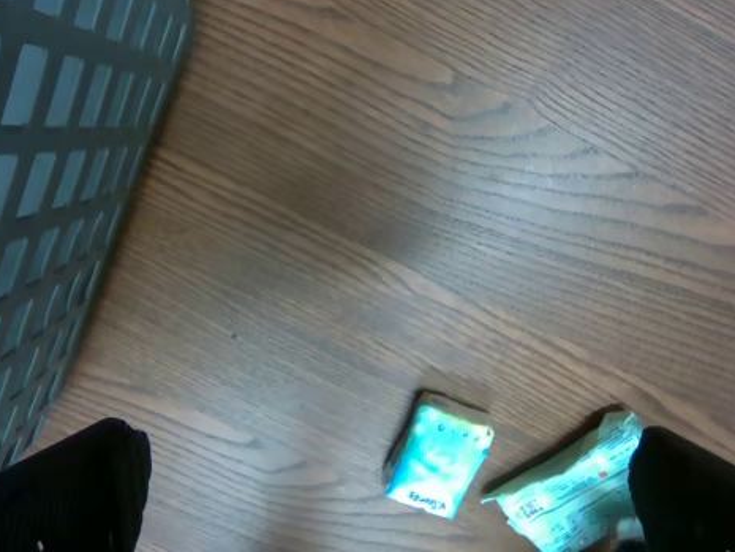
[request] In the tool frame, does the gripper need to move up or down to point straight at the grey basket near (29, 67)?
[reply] up
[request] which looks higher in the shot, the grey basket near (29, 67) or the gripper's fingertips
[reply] the grey basket near (29, 67)
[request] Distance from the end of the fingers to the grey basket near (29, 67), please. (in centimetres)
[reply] 16 cm
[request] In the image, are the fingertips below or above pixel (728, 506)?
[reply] above
